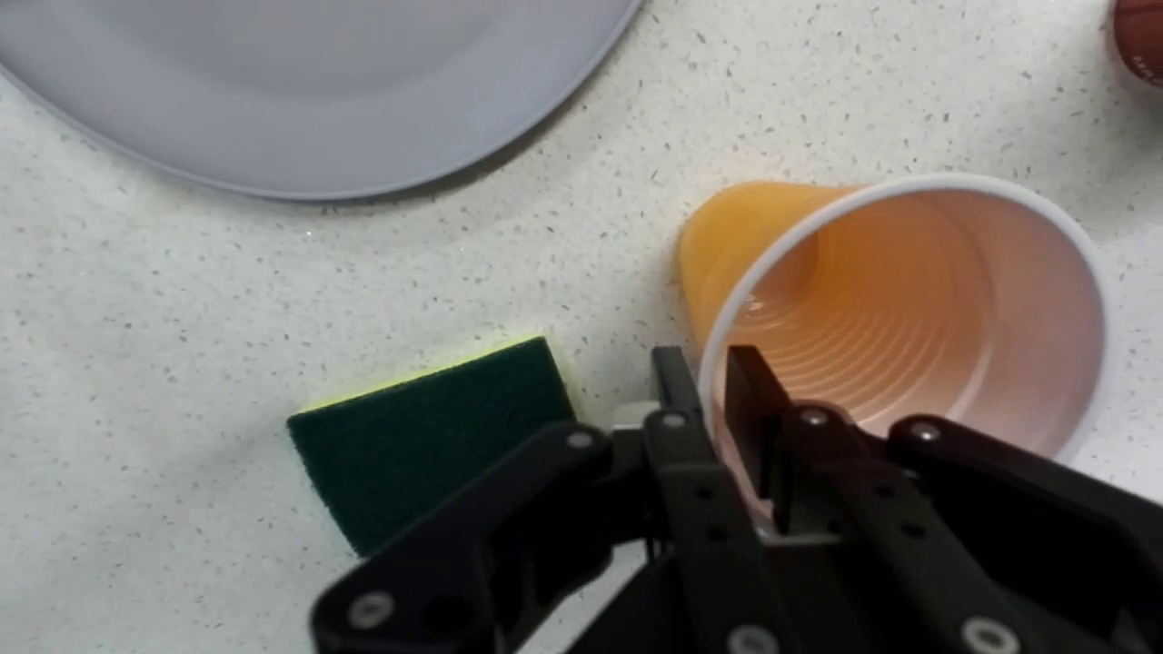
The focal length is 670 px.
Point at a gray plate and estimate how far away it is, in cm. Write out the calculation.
Position in the image: (301, 109)
Edges: (41, 100), (564, 100)
Span in the image = 564 - 41 = 523 px
Real span ~ 17.7 cm
Depth = focal length * real span / span in the image = 670 * 17.7 / 523 = 22.7 cm
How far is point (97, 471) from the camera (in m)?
0.28
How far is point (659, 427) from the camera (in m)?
0.13
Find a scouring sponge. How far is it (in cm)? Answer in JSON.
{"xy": [427, 453], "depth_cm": 26.6}
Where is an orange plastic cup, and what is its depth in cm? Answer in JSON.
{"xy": [900, 301], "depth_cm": 20.8}
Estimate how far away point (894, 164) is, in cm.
24.3
